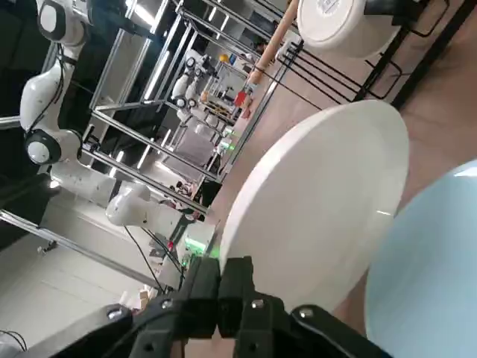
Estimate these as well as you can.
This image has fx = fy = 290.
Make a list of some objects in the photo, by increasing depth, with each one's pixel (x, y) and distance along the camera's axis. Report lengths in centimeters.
- light blue plate: [421, 300], 17.2 cm
- wooden rolling pin: [269, 54], 39.3 cm
- black wire dish rack: [383, 80], 42.8 cm
- red object: [241, 96], 339.6 cm

